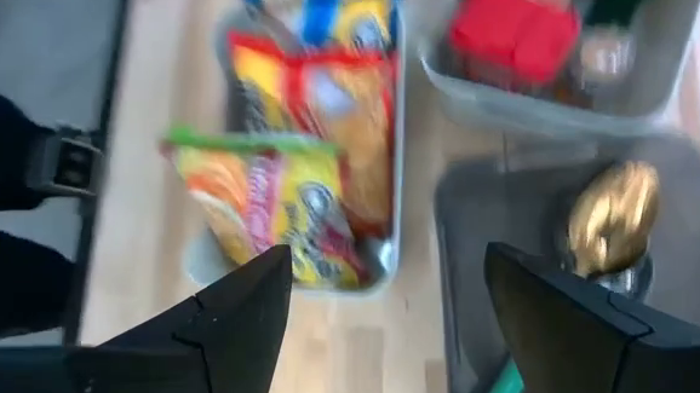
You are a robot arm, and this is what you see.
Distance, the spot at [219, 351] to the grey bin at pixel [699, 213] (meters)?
0.319m.

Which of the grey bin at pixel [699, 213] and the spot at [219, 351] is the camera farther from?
The grey bin at pixel [699, 213].

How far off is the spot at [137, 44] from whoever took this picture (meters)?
0.403m.

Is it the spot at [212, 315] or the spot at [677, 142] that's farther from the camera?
The spot at [677, 142].

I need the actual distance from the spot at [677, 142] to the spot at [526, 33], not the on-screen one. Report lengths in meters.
0.147m.

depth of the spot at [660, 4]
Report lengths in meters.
0.243m.

